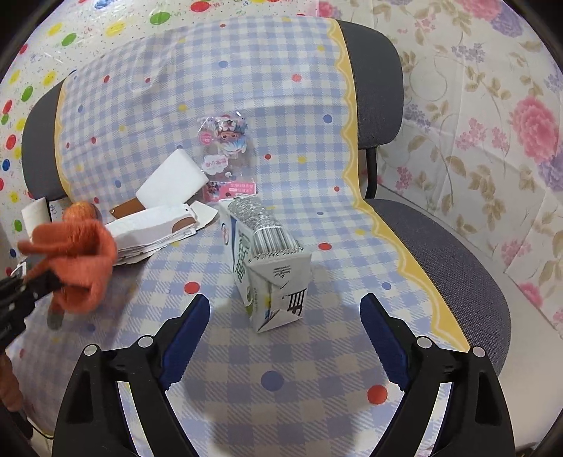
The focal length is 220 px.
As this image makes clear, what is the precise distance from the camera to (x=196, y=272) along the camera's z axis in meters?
0.201

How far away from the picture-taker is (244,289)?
0.518ft

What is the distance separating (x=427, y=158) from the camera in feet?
1.217

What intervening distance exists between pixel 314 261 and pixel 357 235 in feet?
0.249

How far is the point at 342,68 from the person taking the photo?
0.911 ft

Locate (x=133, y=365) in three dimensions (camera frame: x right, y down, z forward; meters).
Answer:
(-0.050, 0.045, 0.049)

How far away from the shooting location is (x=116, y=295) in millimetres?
167

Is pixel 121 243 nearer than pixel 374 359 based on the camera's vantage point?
No

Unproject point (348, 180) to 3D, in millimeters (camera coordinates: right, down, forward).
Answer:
(115, -83, 355)

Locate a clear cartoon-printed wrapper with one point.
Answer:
[225, 154]

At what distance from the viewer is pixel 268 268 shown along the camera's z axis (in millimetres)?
122

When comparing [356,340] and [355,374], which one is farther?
[356,340]

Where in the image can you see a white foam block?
(172, 183)

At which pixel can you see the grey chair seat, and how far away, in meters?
[454, 267], 0.191 meters

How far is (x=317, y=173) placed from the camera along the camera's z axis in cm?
35.1

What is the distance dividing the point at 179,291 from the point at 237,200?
0.099 meters

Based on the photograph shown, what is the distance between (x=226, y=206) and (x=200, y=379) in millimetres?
138

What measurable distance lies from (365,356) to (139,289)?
205 mm

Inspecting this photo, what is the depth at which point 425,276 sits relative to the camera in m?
0.187

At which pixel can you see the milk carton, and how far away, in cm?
(267, 264), 12.1 cm
